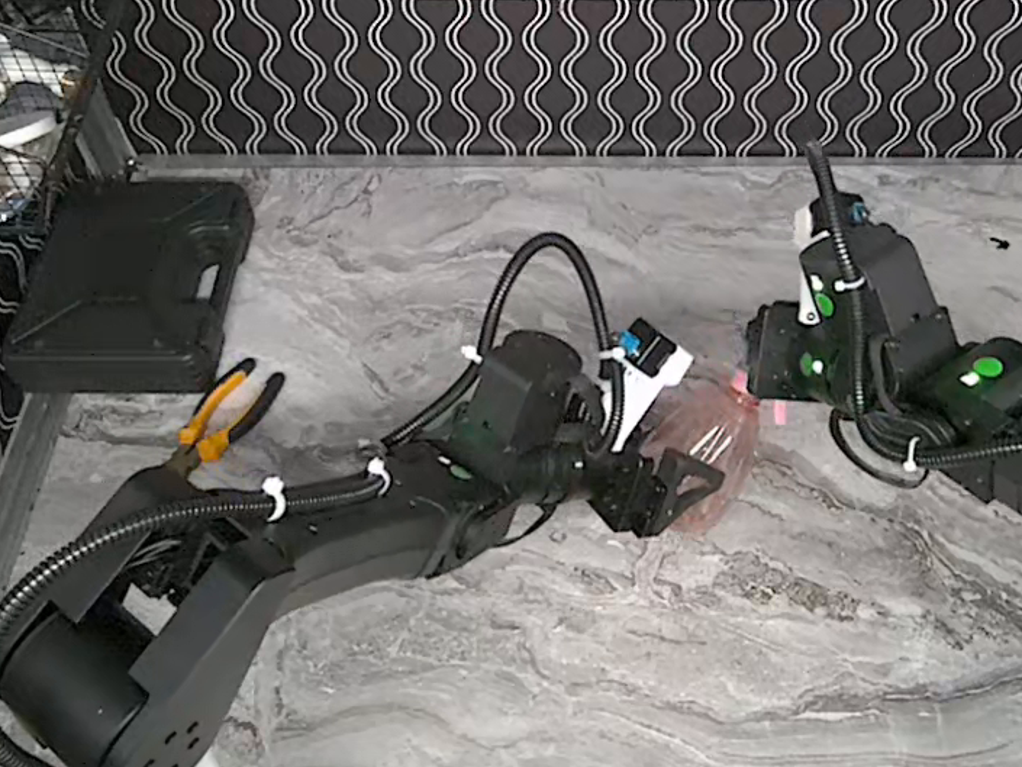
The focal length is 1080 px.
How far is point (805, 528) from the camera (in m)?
0.954
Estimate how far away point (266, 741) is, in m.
0.844
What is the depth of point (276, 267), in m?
1.141
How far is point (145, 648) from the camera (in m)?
0.469
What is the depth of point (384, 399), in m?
1.040
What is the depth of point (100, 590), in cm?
48.5
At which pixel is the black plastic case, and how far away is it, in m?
(132, 282), 1.058 m
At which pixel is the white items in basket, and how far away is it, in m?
(10, 99), 0.880 m
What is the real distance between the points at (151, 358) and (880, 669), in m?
0.696
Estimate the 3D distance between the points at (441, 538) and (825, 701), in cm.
39.1
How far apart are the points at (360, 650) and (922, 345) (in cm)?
52.7
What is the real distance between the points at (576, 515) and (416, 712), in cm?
21.2
